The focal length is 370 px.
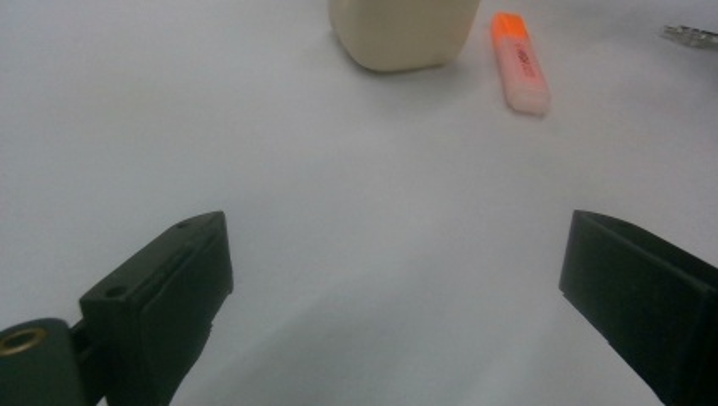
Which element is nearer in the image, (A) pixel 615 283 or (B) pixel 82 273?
(A) pixel 615 283

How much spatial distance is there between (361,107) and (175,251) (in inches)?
6.51

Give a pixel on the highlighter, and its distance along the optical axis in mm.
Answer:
[519,65], 241 mm

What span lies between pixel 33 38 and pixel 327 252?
0.799 ft

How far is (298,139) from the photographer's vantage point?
19.6 cm

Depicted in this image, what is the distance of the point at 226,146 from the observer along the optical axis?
18.8cm

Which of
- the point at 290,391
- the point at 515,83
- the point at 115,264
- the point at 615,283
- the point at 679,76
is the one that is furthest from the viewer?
the point at 679,76

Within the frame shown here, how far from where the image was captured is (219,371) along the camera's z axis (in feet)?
0.399

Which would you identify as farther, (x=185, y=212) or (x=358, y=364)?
(x=185, y=212)

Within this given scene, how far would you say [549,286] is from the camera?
0.503ft

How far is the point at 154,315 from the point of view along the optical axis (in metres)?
0.061

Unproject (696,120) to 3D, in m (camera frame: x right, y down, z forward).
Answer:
(0.225, -0.055, 0.243)

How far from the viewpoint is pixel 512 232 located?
6.69 inches

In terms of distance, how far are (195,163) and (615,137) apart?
0.793 feet

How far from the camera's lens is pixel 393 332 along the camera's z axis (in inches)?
5.34

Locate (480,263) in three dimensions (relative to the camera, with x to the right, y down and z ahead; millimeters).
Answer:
(52, 26, 158)

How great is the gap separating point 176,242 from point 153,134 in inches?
5.46

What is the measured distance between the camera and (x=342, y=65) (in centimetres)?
24.5
